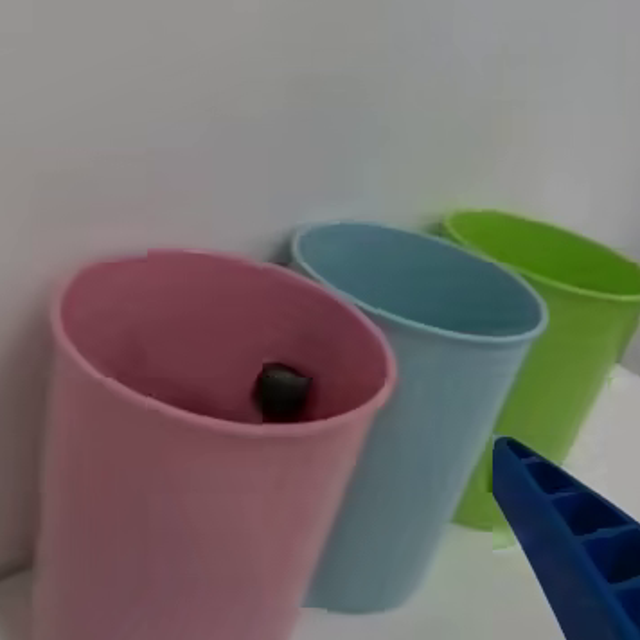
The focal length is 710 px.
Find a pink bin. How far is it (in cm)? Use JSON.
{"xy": [187, 551], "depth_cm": 30.0}
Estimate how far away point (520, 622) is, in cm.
48.8
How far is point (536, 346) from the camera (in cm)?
50.2
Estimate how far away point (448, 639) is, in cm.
46.5
